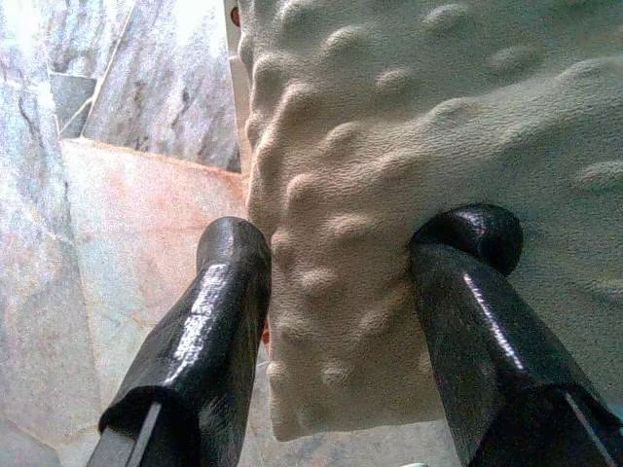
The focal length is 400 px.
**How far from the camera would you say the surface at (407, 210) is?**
97 mm

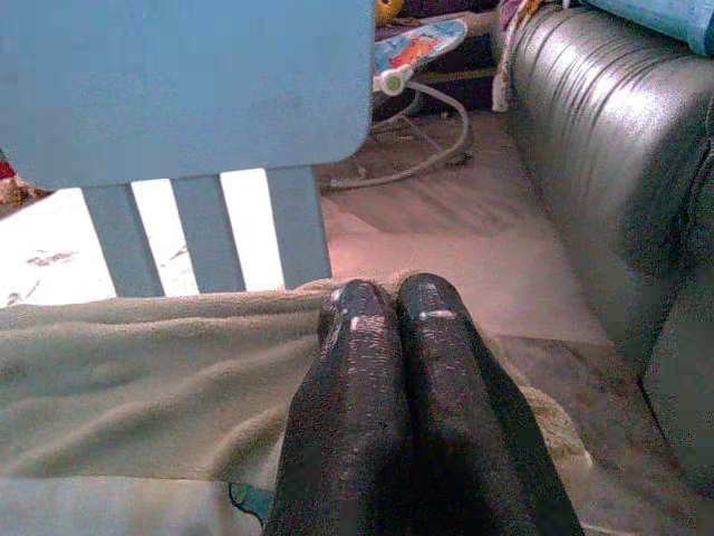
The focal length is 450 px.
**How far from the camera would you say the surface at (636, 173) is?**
462 mm

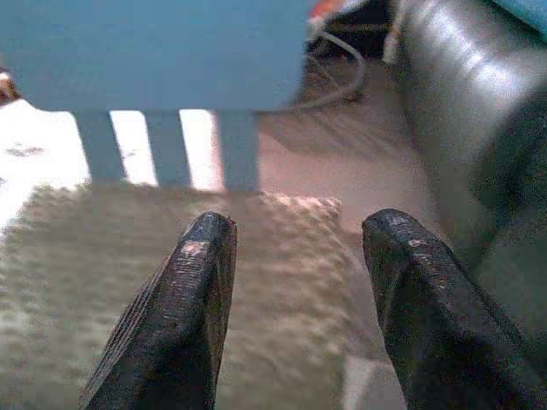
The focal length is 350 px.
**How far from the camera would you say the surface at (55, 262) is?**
396 mm

